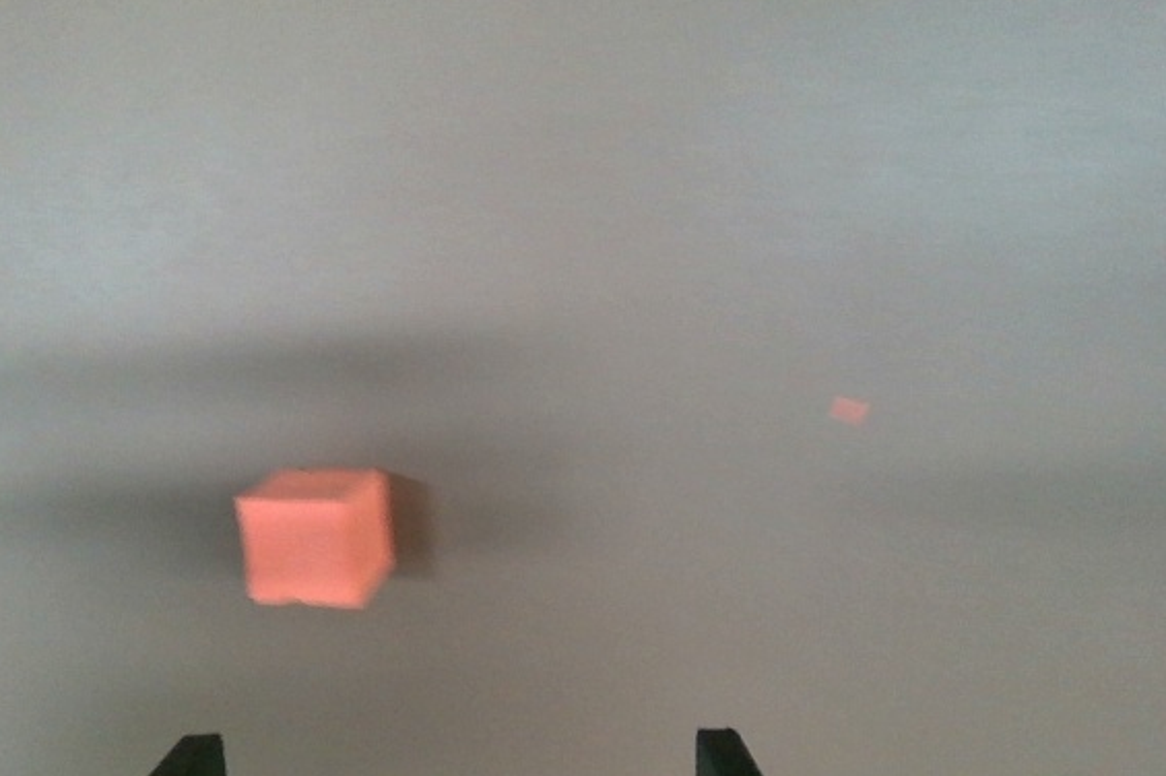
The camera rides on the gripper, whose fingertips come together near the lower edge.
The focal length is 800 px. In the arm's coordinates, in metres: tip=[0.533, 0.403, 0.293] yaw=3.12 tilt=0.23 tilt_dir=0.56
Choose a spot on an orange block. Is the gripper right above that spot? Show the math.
Orange block: at (314, 525)
Spot straight below the gripper: (593, 432)
Gap right in the image ≈ -0.130 m
Gap up in the image ≈ -0.033 m
Image right, in the arm's axes = (cos(yaw), sin(yaw)) = (cos(3.12), sin(3.12)) = (-1.000, 0.022)
Image up, in the arm's axes = (-sin(yaw), cos(yaw)) = (-0.022, -1.000)
Move = gap right * image right + gap up * image up = -0.130 * (-1.000, 0.022) + (-0.033) * (-0.022, -1.000) = (0.131, 0.030) m
Goal = tip + move = (0.533, 0.403) + (0.131, 0.030) = (0.664, 0.433) m
Distance to move = sqrt(0.131^2 + 0.030^2) = 0.134 m
Lined up (within 0.02 m)? 0.134 >= 0.02, so no
